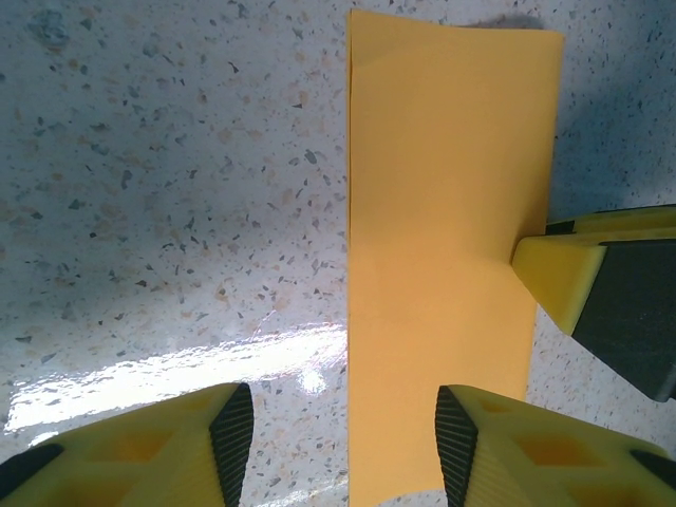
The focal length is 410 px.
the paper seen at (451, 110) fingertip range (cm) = 12
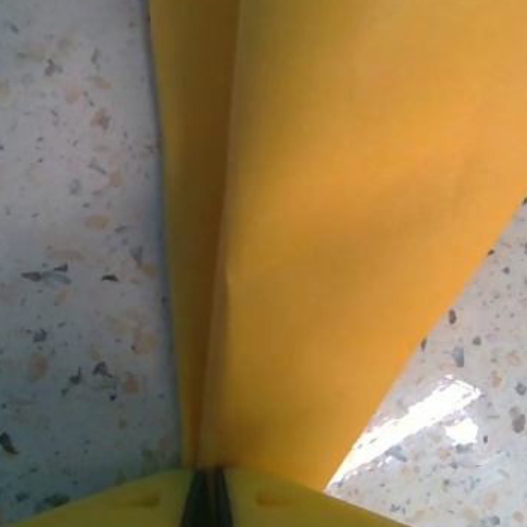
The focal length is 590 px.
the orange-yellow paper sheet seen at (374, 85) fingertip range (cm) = 7
